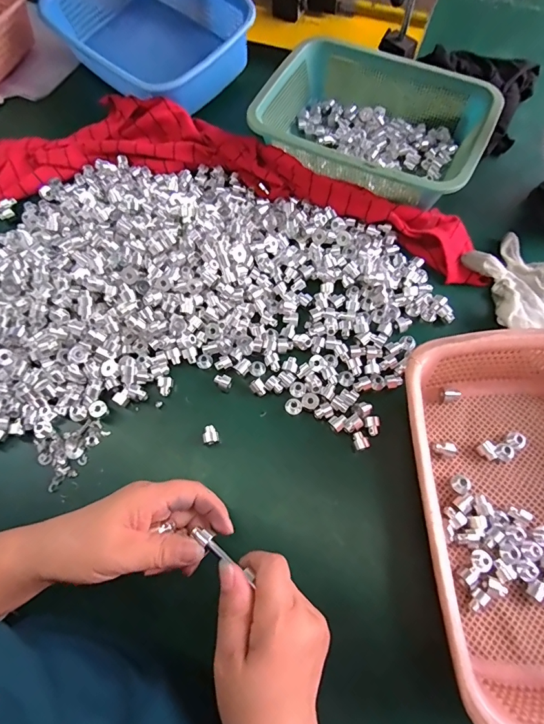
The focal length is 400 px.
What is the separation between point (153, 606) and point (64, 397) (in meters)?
0.21

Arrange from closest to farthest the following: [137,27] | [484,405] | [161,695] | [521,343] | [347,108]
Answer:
[161,695], [521,343], [484,405], [347,108], [137,27]

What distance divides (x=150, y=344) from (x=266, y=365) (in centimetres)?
12.5

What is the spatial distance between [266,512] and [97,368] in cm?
22.1

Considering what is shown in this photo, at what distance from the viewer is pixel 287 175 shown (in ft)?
1.60

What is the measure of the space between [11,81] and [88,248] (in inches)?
16.34

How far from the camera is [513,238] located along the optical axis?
0.47 m

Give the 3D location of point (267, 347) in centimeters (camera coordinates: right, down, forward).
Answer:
(-0.4, -1.6, 42.8)

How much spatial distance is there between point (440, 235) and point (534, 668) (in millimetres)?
416

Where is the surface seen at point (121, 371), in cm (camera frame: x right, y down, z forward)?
(-15.4, 1.0, 40.8)

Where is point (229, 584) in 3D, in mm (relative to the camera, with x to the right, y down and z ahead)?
(-29, 151, 271)

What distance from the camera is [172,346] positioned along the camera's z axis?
424 mm

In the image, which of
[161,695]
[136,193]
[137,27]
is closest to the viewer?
[161,695]

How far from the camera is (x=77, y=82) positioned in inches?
24.81

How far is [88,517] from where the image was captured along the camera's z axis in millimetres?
291

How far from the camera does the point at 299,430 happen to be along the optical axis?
40.4 centimetres

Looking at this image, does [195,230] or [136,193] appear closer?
[195,230]

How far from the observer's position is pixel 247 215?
48.3 cm

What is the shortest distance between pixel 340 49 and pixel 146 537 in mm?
627

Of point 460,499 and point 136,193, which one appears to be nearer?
point 460,499

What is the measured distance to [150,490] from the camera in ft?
0.98

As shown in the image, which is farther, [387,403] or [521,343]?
[387,403]

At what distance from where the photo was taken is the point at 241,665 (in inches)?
9.71
